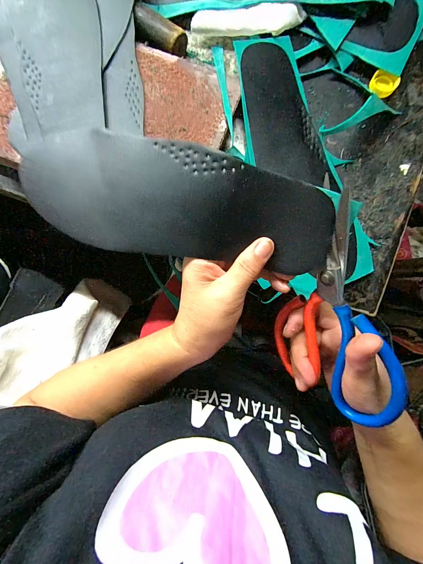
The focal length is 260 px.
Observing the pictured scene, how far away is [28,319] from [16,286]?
6.1cm

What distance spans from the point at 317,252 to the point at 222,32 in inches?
11.50

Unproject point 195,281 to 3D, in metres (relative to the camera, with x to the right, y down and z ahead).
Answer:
(-0.013, -0.001, 0.206)

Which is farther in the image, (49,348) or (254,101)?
(49,348)

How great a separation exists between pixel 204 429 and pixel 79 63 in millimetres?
402

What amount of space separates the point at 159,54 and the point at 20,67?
151 millimetres

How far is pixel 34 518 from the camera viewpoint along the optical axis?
15.7 cm

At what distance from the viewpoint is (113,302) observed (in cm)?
55.4

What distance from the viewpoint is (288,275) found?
0.209 metres

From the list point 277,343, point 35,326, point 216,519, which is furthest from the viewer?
point 35,326

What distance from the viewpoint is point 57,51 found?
28.0 centimetres

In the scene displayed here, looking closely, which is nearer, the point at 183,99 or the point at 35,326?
the point at 183,99

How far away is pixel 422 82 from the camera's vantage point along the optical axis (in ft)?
1.035

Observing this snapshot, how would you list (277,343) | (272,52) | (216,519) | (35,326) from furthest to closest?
(35,326) → (272,52) → (277,343) → (216,519)

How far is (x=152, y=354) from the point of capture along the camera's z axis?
0.772 feet

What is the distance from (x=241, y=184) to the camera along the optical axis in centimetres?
19.4

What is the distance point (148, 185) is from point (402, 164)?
30.8 cm

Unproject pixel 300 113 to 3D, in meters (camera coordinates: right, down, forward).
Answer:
(0.106, -0.200, 0.304)

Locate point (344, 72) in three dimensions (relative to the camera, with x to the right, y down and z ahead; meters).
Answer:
(0.165, -0.259, 0.317)

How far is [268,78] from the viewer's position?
29.4cm

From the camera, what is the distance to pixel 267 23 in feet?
0.955

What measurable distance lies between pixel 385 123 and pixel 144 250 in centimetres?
33.4
